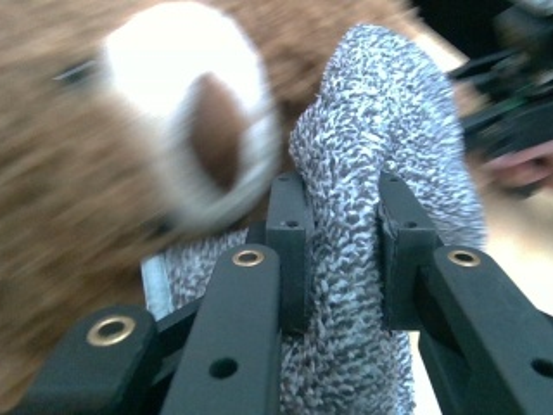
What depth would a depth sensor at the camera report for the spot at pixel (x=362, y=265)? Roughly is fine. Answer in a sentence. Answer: It's roughly 9 centimetres from the lens.
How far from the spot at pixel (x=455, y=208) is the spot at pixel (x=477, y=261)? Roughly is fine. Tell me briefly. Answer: About 6 centimetres.
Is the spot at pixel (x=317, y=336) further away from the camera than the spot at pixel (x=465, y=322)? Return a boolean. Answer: true
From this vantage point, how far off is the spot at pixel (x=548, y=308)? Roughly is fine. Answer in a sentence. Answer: The camera is 25 centimetres from the spot at pixel (x=548, y=308).
